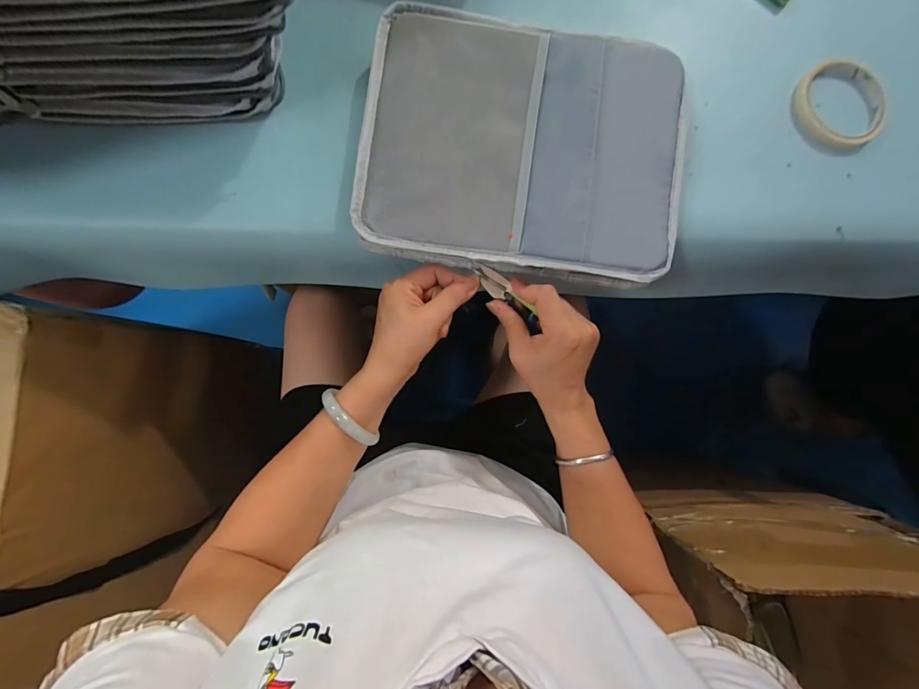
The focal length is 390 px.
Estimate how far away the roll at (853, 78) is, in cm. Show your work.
Edge pixels: (790, 106), (886, 105)
Physical size ≈ 9.5 cm
Size in pixels = sqrt((886 - 790)^2 + (106 - 105)^2) = 96 px
Distance = focal length * physical size / size in pixels = 390 * 9.5 / 96 = 38.6 cm
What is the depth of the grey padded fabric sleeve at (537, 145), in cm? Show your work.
Edge pixels: (363, 123), (680, 172)
Physical size ≈ 29.7 cm
Size in pixels = sqrt((680 - 363)^2 + (172 - 123)^2) = 321 px
Distance = focal length * physical size / size in pixels = 390 * 29.7 / 321 = 36.1 cm
